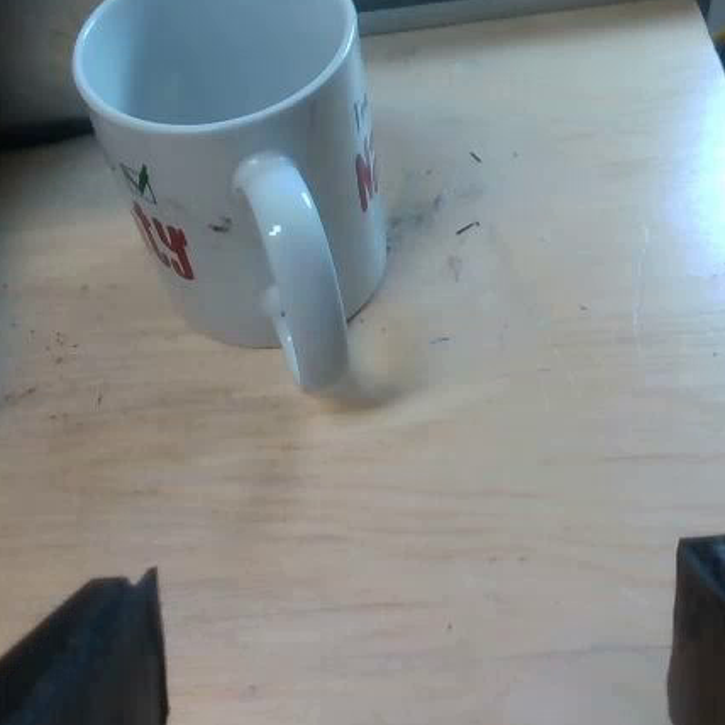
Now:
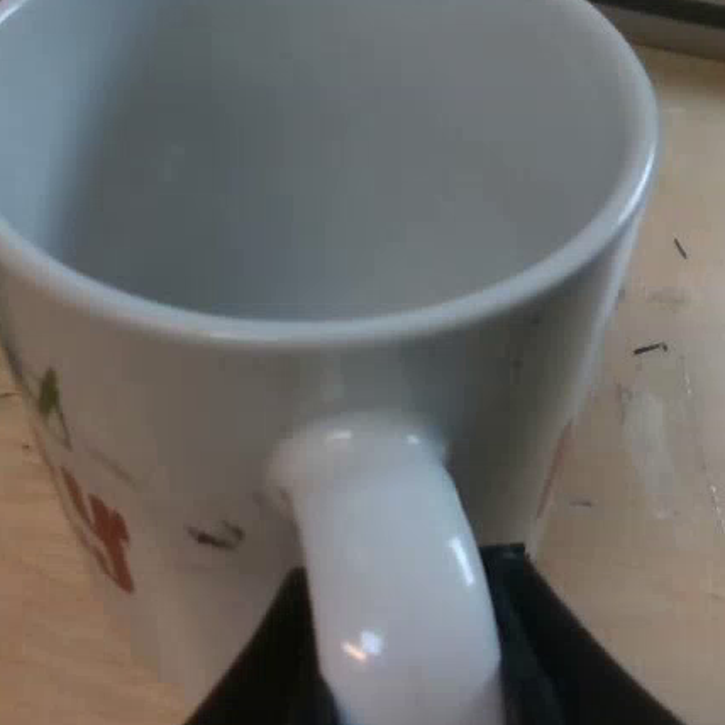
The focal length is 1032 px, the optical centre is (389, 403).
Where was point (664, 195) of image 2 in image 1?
[456, 125]
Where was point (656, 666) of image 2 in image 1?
[513, 422]
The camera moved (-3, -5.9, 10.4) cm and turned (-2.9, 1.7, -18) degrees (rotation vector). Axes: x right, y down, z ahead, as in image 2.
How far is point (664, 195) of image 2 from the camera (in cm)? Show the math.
In image 1: (456, 125)
Lens distortion: small
Without the rotation = (456, 125) rotated by (2.9, -1.7, 18) degrees = (518, 100)
Disparity in x = 518 - 664 = -146 px
Pixels from centre = 518 - 389 = 129 px
Depth = (focal length * move right - pixels from centre * move ahead) / disparity = (1032 * (-3) - 129 * 10.4) / (-146) = (-3096 - 1341.6) / (-146) = -4437.6 / (-146) = 30.4 cm
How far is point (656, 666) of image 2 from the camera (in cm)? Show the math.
In image 1: (513, 422)
Lens distortion: small
Without the rotation = (513, 422) rotated by (2.9, -1.7, 18) degrees = (479, 403)
Disparity in y = 403 - 666 = -263 px
Pixels from centre = 403 - 403 = 0 px
Depth = (focal length * move down - pixels from centre * move ahead) / disparity = (1032 * (-5.9) - 0 * 10.4) / (-263) = (-6088.8 - 0) / (-263) = -6088.8 / (-263) = 23.2 cm
